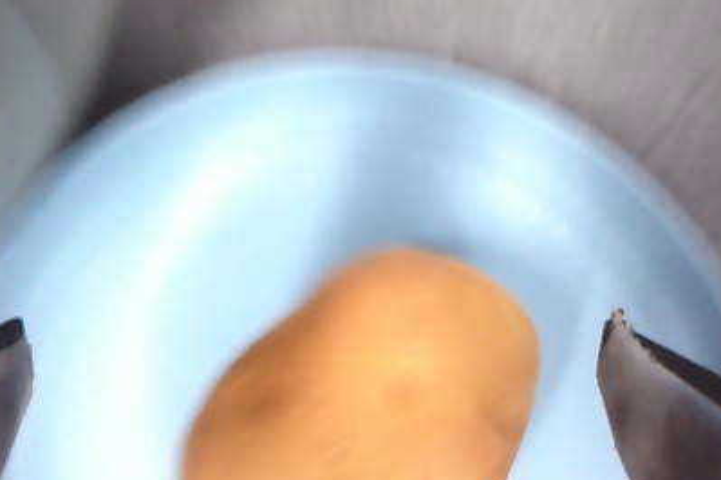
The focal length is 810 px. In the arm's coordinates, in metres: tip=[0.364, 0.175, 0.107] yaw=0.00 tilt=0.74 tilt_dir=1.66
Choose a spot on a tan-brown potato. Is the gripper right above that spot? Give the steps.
Tan-brown potato: at (362, 432)
Where the gripper would land: (329, 369)
Gap right in the picture ≈ 0.007 m
Gap up in the picture ≈ -0.012 m
Picture right, in the arm's axes = (cos(yaw), sin(yaw)) = (cos(0.00), sin(0.00)) = (1.000, 0.000)
Picture up, in the arm's axes = (-sin(yaw), cos(yaw)) = (0.000, 1.000)
Move = gap right · picture right + gap up · picture up = 0.007 · (1.000, 0.000) + (-0.012) · (0.000, 1.000) = (0.007, -0.012) m
Goal = tip + move = (0.364, 0.175) + (0.007, -0.012) = (0.371, 0.163) m
Length of the move = √(0.007² + (-0.012)²) = 0.014 m
Lined up (within 0.02 m)? 0.014 < 0.02, so yes
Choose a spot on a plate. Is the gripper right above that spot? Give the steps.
Plate: at (197, 215)
Where the gripper would land: (329, 369)
Gap right in the picture ≈ -0.040 m
Gap up in the picture ≈ 0.049 m
Picture right, in the arm's axes = (cos(yaw), sin(yaw)) = (cos(0.00), sin(0.00)) = (1.000, 0.000)
Picture up, in the arm's axes = (-sin(yaw), cos(yaw)) = (0.000, 1.000)
Move = gap right · picture right + gap up · picture up = -0.040 · (1.000, 0.000) + 0.049 · (0.000, 1.000) = (-0.040, 0.049) m
Goal = tip + move = (0.364, 0.175) + (-0.040, 0.049) = (0.324, 0.224) m
Length of the move = √((-0.040)² + 0.049²) = 0.063 m
Lined up (within 0.02 m)? 0.063 ≥ 0.02, so no
